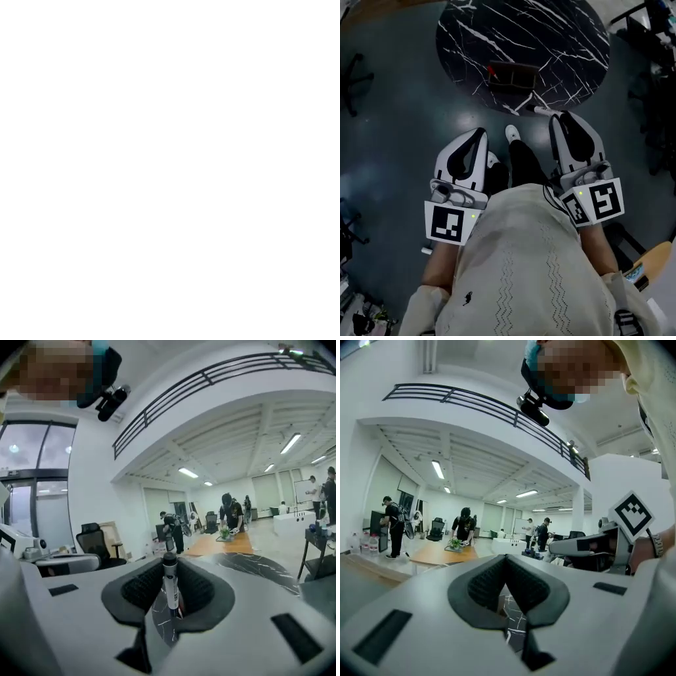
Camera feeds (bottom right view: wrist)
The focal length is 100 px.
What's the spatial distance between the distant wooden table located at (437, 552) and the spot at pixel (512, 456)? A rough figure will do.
2.6 meters
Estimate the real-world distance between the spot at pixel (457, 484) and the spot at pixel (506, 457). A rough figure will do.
3.7 meters
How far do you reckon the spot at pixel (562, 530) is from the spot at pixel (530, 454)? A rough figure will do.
5.7 meters
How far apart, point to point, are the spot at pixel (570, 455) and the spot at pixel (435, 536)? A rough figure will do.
5.8 meters
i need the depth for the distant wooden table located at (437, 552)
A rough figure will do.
1.4 meters
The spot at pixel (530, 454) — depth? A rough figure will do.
1.8 meters
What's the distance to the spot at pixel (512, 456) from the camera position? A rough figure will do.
2.3 meters
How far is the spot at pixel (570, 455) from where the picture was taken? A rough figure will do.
2.9 meters
